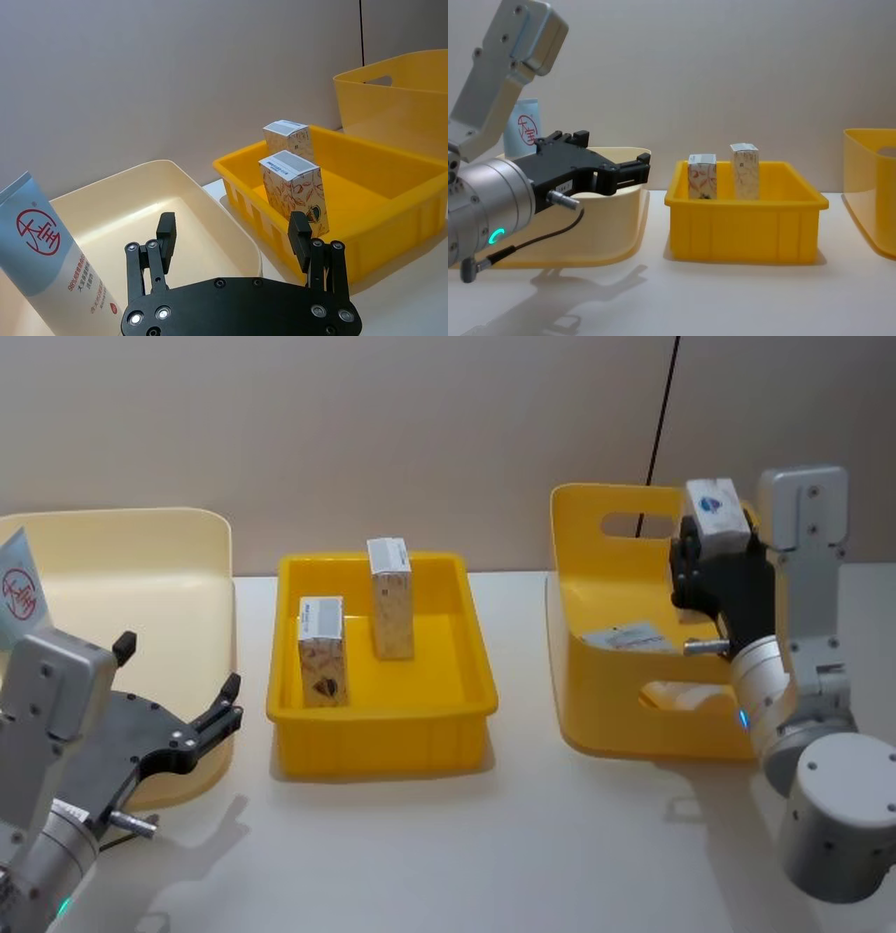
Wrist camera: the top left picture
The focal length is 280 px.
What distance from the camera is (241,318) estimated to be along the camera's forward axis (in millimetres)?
110

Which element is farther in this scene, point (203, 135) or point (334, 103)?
point (334, 103)

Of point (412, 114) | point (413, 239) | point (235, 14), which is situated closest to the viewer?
point (413, 239)

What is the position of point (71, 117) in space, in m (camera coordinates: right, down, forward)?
(-0.225, -0.077, 0.405)

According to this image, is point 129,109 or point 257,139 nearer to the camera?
point 129,109

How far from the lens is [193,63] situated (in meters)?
0.444

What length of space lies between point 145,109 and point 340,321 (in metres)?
0.404

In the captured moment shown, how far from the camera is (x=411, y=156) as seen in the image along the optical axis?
0.942ft

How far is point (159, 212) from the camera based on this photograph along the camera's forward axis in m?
0.457

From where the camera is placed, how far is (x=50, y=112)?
15.49 inches

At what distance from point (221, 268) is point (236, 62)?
1.100 feet

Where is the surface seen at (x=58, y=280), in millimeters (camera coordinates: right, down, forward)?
(-118, 80, 196)

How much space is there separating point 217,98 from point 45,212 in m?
0.332

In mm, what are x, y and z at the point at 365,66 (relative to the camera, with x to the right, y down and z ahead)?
(275, -198, 526)

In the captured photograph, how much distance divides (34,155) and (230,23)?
36.6cm

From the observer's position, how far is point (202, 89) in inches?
18.19

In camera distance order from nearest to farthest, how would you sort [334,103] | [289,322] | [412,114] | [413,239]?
[289,322], [413,239], [412,114], [334,103]

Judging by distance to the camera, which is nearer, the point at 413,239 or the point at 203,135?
the point at 413,239

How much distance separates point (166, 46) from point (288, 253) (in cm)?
34.6

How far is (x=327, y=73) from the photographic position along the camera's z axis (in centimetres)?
54.3

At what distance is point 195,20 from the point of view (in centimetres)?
42.4

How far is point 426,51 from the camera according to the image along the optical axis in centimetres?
51.4

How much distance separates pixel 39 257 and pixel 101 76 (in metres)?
0.296
